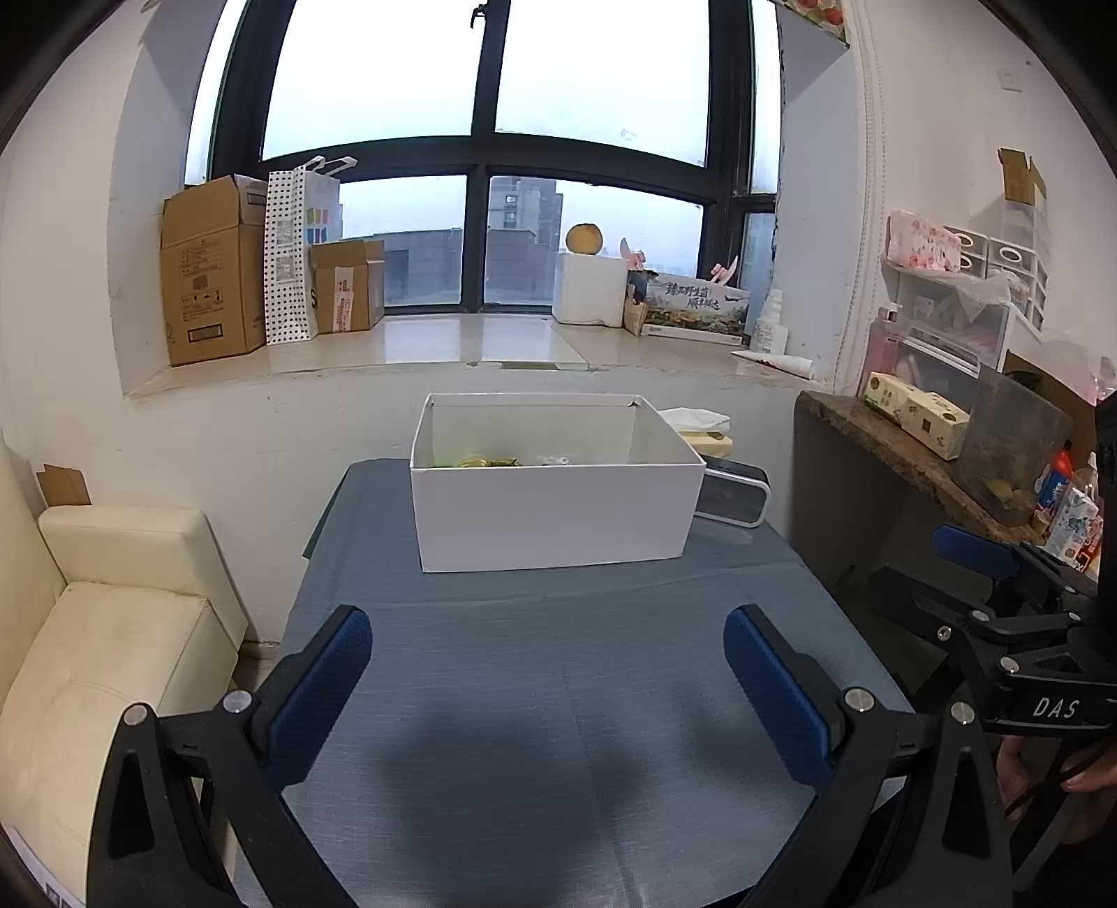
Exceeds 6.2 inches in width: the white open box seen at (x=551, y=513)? yes
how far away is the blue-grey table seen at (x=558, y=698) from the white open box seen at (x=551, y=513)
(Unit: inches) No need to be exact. 7 inches
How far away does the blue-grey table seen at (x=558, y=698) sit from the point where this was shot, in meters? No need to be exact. 0.31 meters
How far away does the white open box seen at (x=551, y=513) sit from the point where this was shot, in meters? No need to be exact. 0.40 meters
